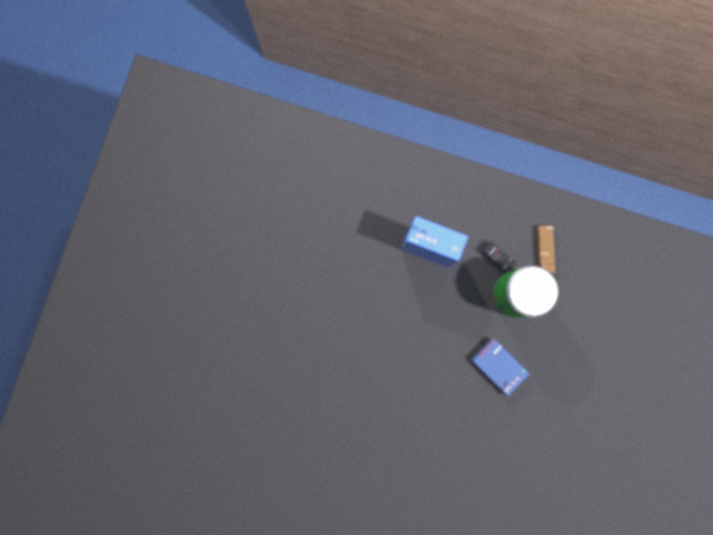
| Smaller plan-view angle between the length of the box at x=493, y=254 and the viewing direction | 52° |
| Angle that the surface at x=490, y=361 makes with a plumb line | 90° |
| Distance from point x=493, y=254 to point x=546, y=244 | 8.7 cm |
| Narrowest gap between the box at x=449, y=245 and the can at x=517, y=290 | 7.9 cm |
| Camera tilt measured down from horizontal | 85° |
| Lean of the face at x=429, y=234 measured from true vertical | 90° |
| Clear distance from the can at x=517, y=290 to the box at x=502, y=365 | 4.3 cm |
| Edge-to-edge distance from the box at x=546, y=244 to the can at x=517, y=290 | 1.4 cm |
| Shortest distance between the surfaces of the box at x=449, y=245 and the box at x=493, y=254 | 4.1 cm |
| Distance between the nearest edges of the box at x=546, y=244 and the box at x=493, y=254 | 3.8 cm |
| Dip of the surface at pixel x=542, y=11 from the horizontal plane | 90° |
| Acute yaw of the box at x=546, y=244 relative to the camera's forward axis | 4° |
